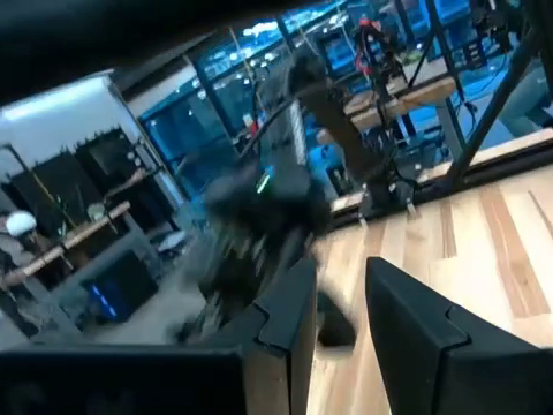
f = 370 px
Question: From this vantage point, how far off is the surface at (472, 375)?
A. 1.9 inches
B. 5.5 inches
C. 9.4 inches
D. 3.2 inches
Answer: A. 1.9 inches

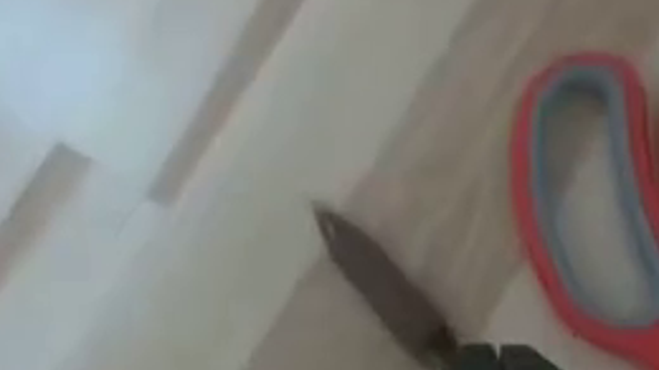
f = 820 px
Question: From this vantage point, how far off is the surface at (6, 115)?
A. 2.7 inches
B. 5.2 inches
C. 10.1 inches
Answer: C. 10.1 inches

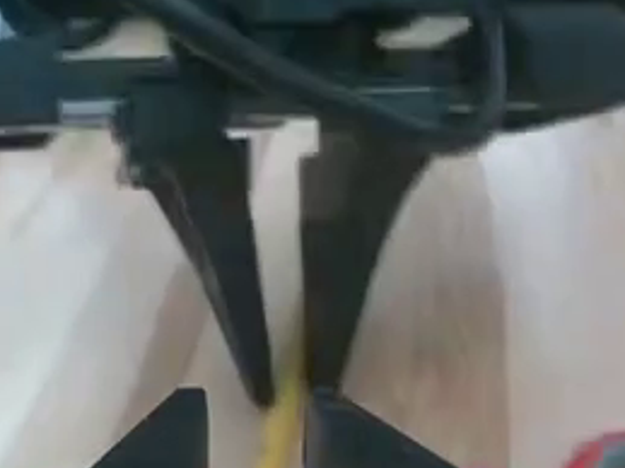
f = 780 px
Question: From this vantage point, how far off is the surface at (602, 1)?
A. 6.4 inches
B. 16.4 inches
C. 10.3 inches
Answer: B. 16.4 inches

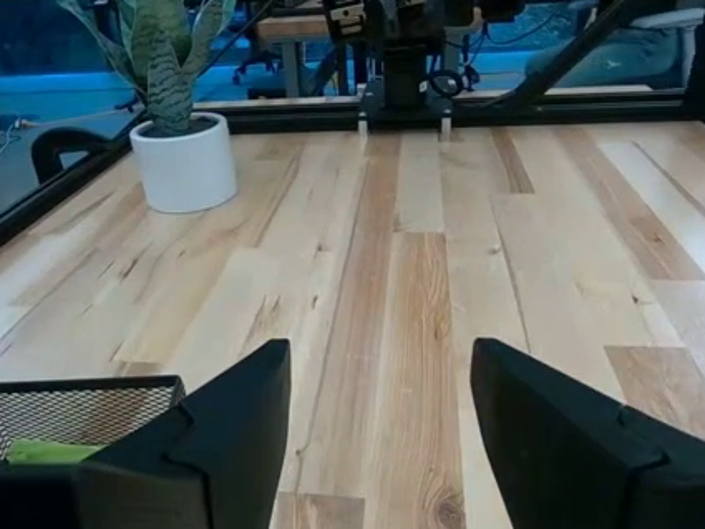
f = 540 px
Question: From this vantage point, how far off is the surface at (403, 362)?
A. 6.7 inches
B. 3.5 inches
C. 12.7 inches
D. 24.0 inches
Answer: C. 12.7 inches

